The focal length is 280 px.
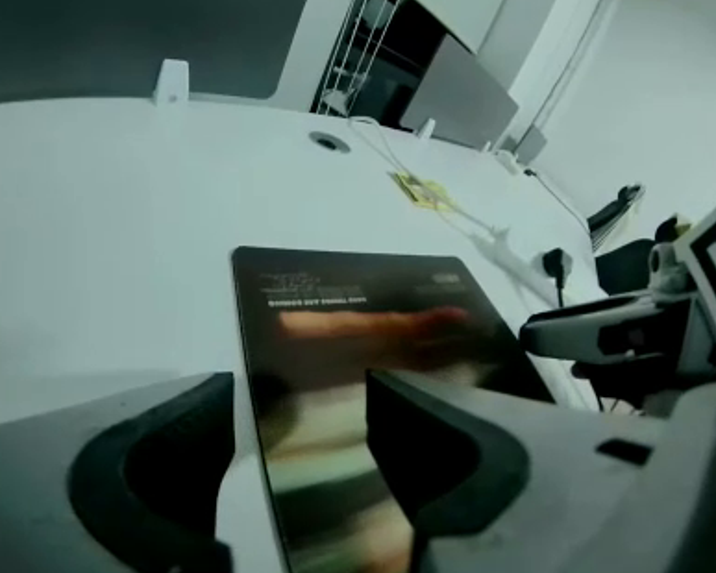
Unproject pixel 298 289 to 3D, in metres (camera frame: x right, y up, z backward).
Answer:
(-0.038, -0.002, -0.178)

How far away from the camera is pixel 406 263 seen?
0.828 feet

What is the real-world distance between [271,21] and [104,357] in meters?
0.401

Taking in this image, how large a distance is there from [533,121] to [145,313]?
96.63 inches

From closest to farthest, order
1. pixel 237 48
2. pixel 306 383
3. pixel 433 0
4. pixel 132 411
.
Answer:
pixel 132 411 → pixel 306 383 → pixel 237 48 → pixel 433 0

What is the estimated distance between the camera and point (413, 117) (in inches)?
23.73

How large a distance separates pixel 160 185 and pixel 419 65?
1.192 m

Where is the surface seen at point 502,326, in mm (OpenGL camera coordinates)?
(135, -40, -259)

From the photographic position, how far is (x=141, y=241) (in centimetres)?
13.7

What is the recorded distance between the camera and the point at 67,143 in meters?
0.137

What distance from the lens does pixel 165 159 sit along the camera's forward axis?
188 mm

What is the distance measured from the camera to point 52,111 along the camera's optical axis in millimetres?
141

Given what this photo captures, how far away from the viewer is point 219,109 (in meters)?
0.292

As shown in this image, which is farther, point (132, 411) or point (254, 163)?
point (254, 163)

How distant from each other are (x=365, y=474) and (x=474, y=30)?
1.410 metres

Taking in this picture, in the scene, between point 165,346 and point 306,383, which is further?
point 306,383

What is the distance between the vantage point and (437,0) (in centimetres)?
61.6

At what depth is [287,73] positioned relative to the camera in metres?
0.490

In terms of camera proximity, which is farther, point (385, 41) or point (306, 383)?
point (385, 41)

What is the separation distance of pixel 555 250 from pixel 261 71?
45.5 centimetres

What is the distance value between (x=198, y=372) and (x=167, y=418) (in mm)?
60

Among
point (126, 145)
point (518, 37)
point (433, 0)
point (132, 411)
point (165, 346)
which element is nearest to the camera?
point (132, 411)

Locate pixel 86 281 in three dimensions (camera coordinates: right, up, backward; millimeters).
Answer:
(-142, -5, -106)
